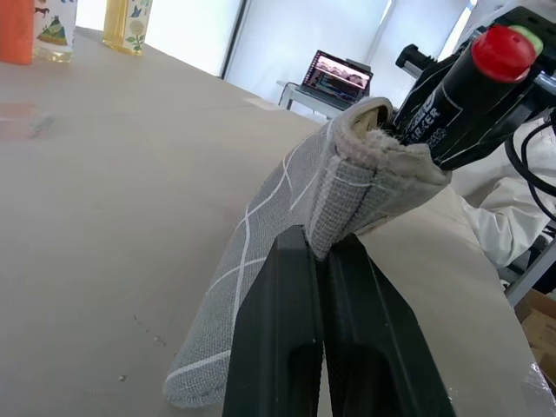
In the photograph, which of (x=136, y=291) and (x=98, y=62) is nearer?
(x=136, y=291)

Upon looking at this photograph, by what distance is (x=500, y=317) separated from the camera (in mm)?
256

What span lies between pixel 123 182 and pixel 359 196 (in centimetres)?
19.4

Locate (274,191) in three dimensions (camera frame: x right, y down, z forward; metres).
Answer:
(-0.002, -0.008, 0.148)

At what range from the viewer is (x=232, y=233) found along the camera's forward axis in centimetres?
21.5

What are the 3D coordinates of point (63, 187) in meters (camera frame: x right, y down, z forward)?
(-0.121, -0.013, 0.191)

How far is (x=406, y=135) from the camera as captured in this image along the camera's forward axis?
10.8cm

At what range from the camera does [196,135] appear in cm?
35.7

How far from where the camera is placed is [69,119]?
0.275 meters

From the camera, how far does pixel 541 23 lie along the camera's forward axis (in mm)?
149

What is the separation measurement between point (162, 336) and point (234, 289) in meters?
0.035

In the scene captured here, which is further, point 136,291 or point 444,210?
point 444,210

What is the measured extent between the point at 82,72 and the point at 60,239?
0.335 m

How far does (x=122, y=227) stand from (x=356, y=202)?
0.150 meters

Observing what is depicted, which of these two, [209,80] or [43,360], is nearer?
[43,360]

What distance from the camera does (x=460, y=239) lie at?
1.281 ft

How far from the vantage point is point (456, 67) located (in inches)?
3.50

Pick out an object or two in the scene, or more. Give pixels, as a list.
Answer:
- grey plaid pouch [287, 208]
